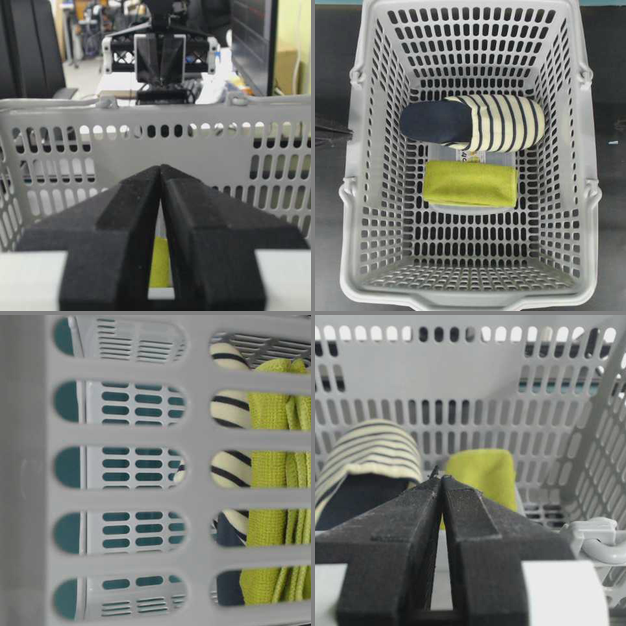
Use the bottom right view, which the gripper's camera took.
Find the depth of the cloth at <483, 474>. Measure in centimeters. Maybe 43.4 centimeters.
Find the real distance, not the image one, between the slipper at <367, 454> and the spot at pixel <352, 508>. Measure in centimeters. 5.7 centimeters or so.
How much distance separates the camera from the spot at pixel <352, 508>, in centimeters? The spot at pixel <352, 508> sits about 39.0 centimeters away.
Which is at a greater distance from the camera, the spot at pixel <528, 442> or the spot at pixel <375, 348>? That would be the spot at pixel <528, 442>.
